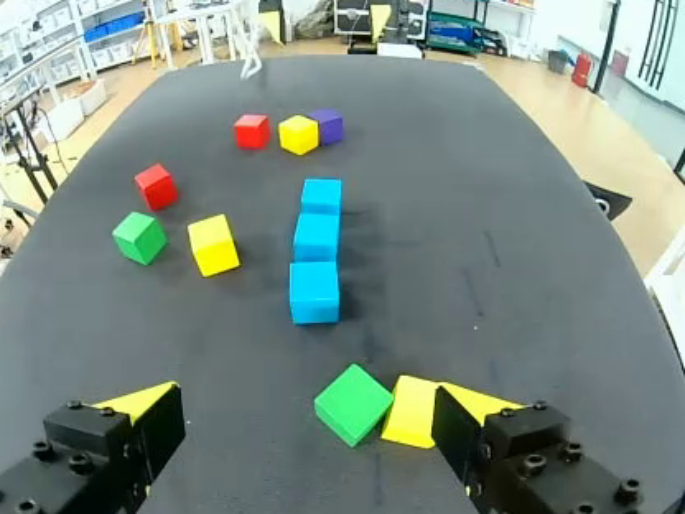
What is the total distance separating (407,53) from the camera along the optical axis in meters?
2.176

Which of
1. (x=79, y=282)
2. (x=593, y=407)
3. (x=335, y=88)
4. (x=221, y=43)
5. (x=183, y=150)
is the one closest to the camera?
(x=593, y=407)

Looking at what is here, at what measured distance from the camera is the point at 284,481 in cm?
15.9

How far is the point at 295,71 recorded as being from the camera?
552 mm

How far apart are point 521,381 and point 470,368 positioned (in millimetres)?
39

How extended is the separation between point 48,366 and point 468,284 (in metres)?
0.335

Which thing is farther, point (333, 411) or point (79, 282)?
point (79, 282)

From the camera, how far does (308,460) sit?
16.9 cm

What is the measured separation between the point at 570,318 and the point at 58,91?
5.348 metres

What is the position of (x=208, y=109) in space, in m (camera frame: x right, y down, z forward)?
(-0.194, -0.219, 0.452)

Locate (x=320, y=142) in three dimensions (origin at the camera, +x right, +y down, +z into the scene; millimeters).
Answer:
(-24, -128, 374)

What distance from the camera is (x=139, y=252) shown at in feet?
0.804

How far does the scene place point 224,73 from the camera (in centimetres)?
56.5

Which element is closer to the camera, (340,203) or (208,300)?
(208,300)

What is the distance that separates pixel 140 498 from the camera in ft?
0.209

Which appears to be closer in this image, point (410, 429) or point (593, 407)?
point (410, 429)

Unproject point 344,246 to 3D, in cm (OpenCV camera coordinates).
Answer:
(0.2, -0.9, 27.6)

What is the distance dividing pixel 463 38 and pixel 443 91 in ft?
13.499

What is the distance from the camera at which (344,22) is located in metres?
3.208

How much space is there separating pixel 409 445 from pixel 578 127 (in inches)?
125.76

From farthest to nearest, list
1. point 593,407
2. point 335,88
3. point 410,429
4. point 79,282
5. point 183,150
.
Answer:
point 335,88
point 183,150
point 79,282
point 593,407
point 410,429

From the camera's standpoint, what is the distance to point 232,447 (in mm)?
170

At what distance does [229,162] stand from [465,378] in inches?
12.21
